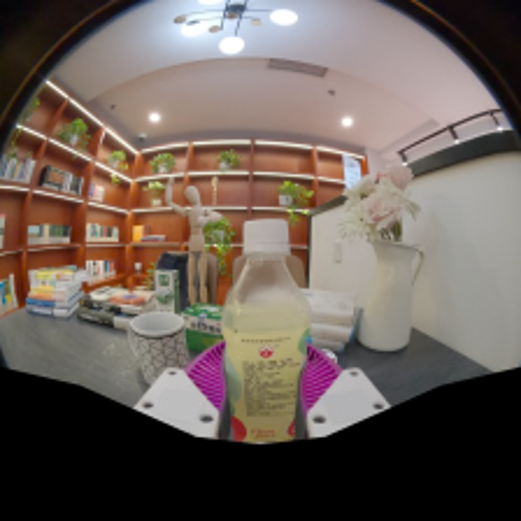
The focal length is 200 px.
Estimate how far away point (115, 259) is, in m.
2.142
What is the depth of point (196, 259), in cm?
44.2
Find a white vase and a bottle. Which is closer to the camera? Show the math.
White vase: at (387, 322), depth: about 31.2 cm
Bottle: at (266, 319), depth: about 11.2 cm
Compare the depths: 11.2 < 31.2
Answer: bottle
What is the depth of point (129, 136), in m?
1.854
